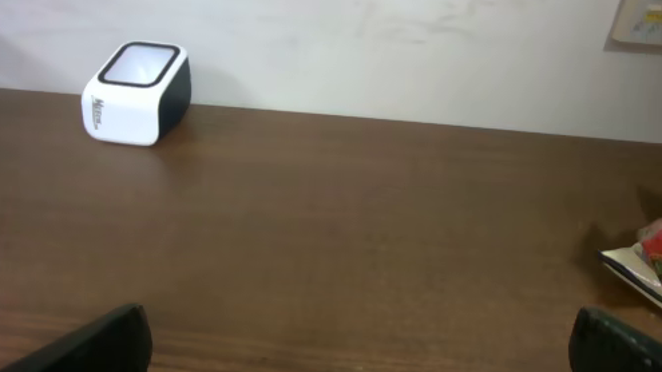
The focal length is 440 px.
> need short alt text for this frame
Small boxy device on a table
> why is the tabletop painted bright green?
It isn't, it's brown.
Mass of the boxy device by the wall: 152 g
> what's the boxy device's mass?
152 g
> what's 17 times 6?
17 times 6 is 102.
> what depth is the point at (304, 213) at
428 mm
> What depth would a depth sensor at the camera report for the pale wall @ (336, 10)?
559 mm
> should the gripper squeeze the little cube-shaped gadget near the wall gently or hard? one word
Gently
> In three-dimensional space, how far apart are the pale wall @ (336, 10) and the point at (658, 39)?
419 mm
